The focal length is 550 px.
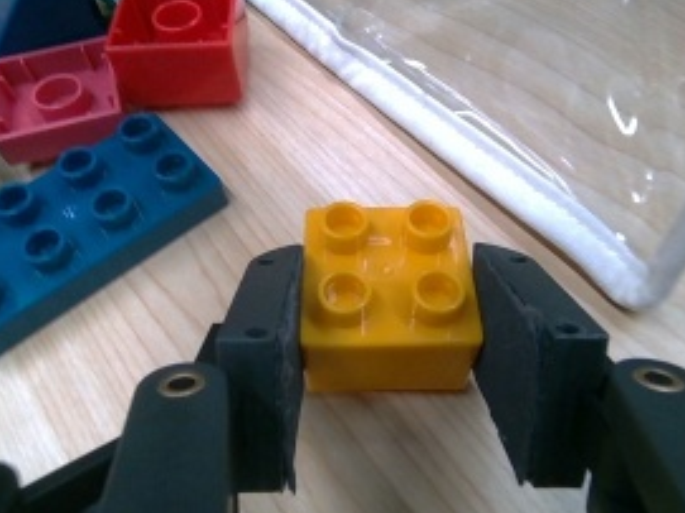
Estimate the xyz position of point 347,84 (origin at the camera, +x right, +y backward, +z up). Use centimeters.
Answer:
(0.1, -15.9, 5.0)

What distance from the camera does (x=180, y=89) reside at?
147 millimetres

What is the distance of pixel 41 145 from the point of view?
0.136 meters

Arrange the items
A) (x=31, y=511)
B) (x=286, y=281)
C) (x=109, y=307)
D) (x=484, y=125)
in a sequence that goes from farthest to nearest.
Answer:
(x=484, y=125), (x=109, y=307), (x=286, y=281), (x=31, y=511)

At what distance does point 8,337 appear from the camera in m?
0.116

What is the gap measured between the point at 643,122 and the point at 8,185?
0.161 metres

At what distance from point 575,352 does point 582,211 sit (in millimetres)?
66

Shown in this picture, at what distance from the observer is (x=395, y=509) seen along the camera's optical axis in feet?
0.332

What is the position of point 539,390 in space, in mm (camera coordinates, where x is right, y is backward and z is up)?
(25, -71, -17)

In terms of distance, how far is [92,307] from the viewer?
0.406 feet

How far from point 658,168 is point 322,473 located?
0.113m

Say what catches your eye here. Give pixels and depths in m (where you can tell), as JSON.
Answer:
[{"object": "orange brick", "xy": [387, 294], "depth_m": 0.091}, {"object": "clear plastic bag", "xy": [618, 87]}, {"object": "long dark blue brick", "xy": [66, 243], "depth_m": 0.117}]

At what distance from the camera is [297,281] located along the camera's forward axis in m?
0.088

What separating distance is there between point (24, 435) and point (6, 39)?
103mm

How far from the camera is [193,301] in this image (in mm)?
124

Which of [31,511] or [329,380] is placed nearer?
[31,511]

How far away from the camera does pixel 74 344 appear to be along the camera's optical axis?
11.9cm

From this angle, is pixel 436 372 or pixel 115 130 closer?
pixel 436 372
